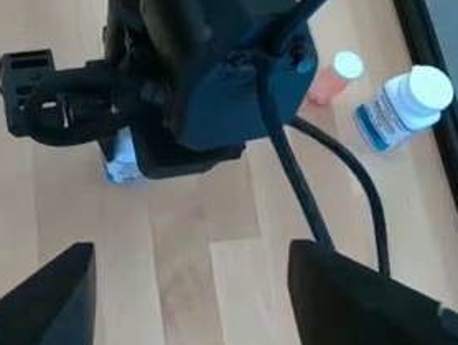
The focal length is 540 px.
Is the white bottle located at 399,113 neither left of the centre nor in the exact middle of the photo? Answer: Yes
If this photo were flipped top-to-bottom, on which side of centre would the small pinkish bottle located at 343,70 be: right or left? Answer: Right
